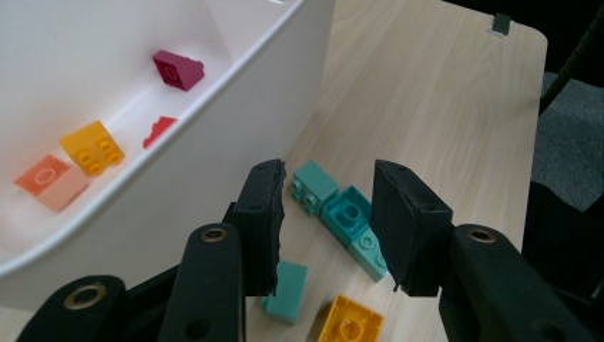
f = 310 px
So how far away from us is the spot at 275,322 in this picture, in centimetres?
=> 20.6 cm
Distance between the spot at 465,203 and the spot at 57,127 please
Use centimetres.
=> 33.9 cm
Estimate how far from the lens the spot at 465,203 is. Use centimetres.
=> 26.2 cm
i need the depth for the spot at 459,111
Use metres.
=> 0.320 m
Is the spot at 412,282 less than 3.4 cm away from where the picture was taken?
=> no
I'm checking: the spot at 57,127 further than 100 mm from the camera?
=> yes
